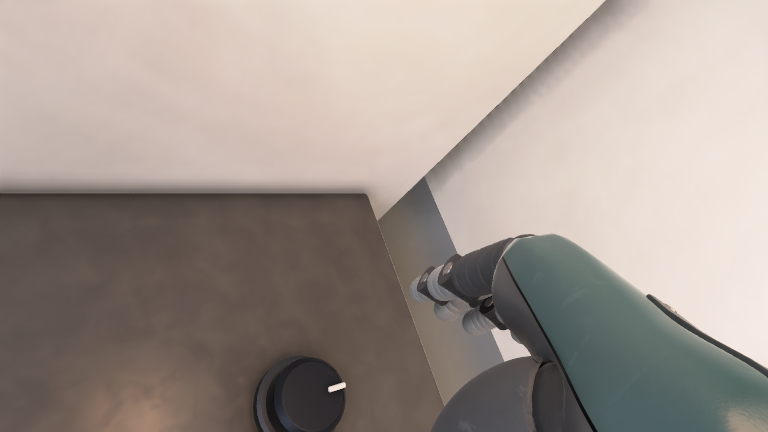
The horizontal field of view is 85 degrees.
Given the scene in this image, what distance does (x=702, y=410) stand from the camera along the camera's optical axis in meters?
0.063

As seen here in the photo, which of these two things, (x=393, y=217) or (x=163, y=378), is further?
(x=393, y=217)

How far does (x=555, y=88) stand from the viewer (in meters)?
0.608

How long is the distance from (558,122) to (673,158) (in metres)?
0.158

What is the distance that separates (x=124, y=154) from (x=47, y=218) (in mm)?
108

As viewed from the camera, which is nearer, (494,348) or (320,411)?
(320,411)

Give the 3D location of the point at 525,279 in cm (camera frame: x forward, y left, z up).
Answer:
(11.5, -3.9, -1.7)

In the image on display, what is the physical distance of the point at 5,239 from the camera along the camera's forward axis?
430mm

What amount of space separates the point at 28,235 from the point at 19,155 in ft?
0.279

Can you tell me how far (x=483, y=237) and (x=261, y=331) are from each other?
0.395 metres

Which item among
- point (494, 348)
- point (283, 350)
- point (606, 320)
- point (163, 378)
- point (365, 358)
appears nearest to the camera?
point (606, 320)

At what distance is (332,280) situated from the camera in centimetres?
61.1

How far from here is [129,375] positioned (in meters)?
0.427

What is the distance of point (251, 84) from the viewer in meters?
0.436

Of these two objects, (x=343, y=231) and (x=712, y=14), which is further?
(x=343, y=231)

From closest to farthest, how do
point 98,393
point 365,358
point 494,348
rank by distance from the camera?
1. point 98,393
2. point 365,358
3. point 494,348

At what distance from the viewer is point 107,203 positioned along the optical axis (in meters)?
0.500

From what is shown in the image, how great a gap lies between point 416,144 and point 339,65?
23.1cm

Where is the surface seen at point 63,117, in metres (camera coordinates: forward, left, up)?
(0.396, 0.302, 0.093)

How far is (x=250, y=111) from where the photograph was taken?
18.54 inches

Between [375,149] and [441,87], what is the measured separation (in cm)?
13.8

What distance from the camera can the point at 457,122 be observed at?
2.096 feet

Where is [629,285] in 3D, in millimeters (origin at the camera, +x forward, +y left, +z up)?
(104, -61, -17)
